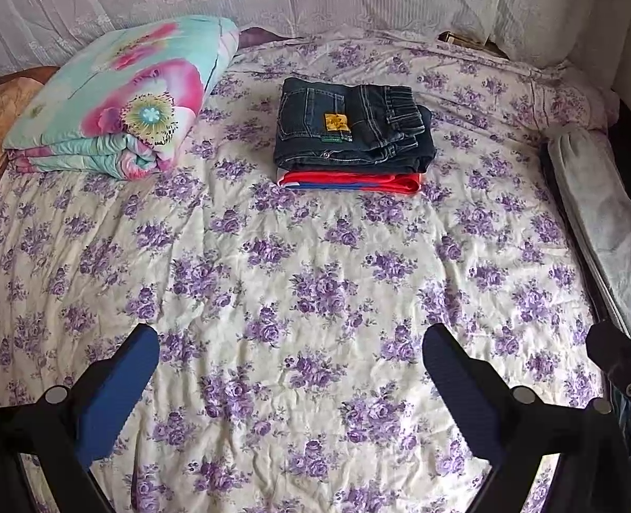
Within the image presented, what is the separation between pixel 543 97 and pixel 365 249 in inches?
23.48

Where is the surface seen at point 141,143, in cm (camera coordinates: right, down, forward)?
(-26.7, -17.2, 42.1)

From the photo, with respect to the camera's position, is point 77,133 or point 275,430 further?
point 77,133

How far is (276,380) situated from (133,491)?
0.225 metres

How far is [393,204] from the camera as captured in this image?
1.539 feet

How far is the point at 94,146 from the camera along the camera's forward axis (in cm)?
42.4

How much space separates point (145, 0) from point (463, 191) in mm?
813

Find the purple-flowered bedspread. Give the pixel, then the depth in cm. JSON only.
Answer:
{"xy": [292, 271], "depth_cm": 40.9}

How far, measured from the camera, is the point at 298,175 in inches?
18.27

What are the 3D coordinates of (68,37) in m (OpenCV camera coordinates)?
(-0.671, -0.599, 0.527)

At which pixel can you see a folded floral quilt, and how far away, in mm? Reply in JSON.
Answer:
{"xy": [124, 103], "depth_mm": 405}

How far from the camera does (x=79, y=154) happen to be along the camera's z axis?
17.20 inches

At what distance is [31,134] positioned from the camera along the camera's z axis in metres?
0.411

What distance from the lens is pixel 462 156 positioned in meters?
0.535

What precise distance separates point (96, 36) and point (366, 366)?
97.9 cm

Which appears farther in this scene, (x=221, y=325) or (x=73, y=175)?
(x=73, y=175)

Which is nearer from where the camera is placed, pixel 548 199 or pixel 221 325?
pixel 221 325

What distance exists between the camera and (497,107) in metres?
0.561

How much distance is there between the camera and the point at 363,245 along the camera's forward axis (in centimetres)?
43.1
